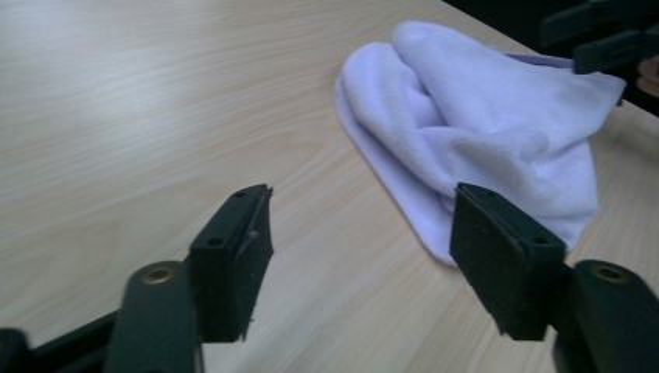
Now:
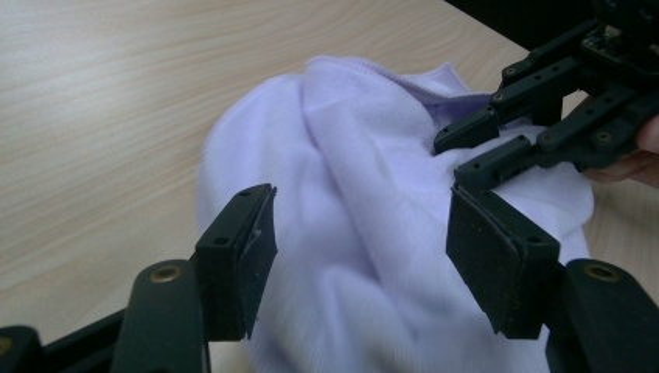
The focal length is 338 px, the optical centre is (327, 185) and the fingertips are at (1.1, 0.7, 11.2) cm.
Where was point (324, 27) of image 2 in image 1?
[364, 34]
